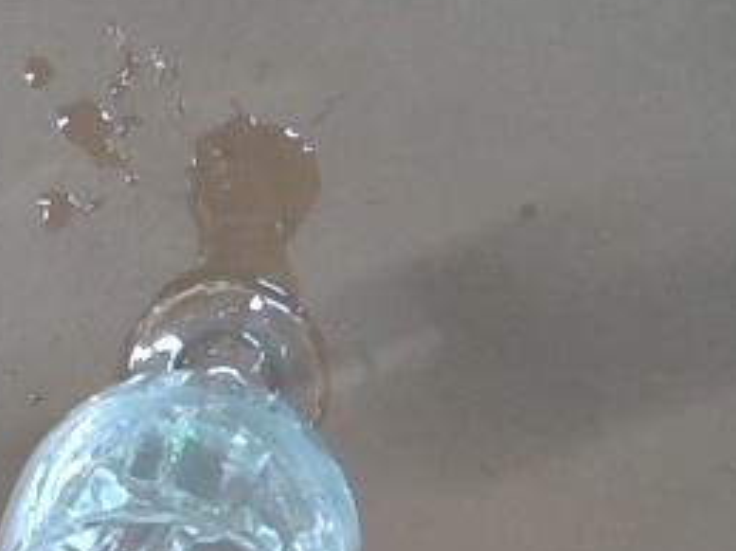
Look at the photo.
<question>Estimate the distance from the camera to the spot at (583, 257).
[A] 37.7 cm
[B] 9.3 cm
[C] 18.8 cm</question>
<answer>[A] 37.7 cm</answer>
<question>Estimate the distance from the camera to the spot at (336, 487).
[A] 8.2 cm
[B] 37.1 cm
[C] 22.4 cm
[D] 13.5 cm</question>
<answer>[C] 22.4 cm</answer>
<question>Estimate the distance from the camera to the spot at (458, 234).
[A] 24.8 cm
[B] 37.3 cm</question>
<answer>[B] 37.3 cm</answer>
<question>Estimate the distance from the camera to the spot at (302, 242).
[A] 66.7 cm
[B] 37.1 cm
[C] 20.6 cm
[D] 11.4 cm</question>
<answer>[B] 37.1 cm</answer>
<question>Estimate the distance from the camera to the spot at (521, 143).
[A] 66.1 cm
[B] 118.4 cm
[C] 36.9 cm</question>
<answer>[C] 36.9 cm</answer>
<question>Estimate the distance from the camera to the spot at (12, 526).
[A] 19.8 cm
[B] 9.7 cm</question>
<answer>[A] 19.8 cm</answer>
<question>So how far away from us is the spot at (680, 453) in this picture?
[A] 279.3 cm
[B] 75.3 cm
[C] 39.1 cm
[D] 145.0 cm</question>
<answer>[C] 39.1 cm</answer>
